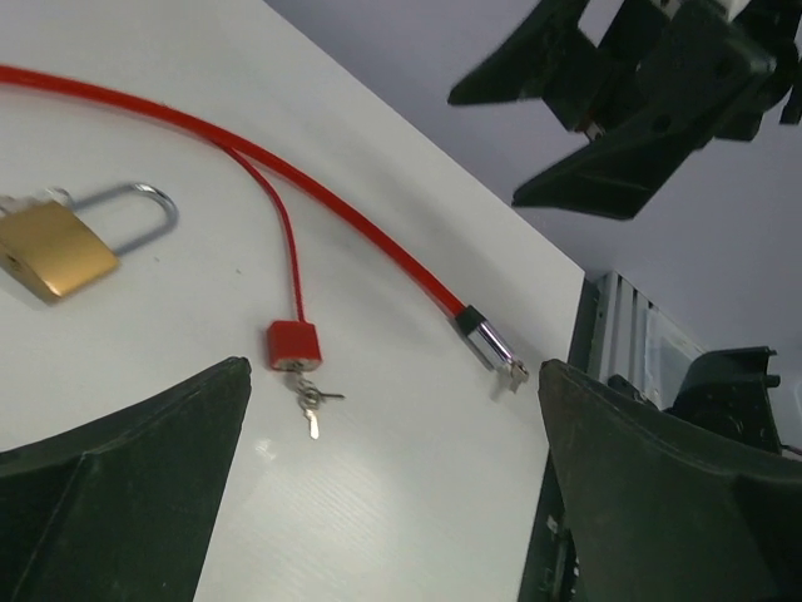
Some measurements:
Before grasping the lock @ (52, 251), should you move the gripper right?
Nope
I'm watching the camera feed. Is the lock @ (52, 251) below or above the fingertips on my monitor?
Above
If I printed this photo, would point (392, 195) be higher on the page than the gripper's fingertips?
Yep
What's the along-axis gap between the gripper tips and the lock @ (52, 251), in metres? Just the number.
0.125
